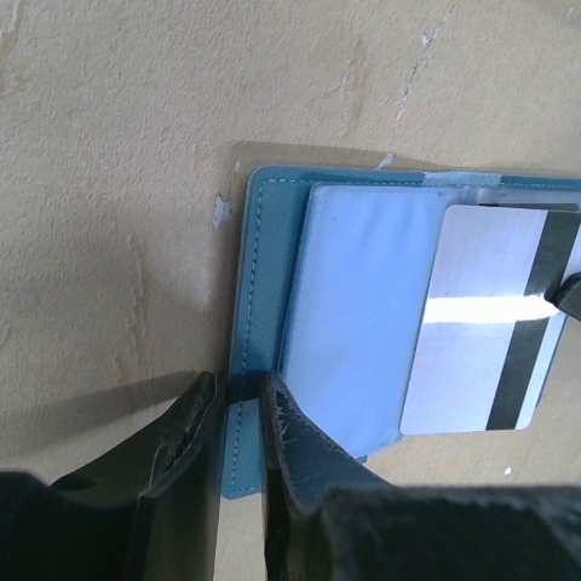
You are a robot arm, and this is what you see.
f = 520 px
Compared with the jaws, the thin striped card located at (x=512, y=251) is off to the right.
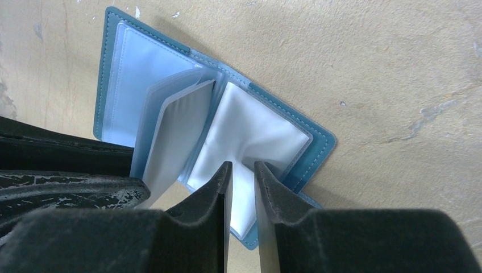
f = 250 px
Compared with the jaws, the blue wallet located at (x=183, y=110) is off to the left.
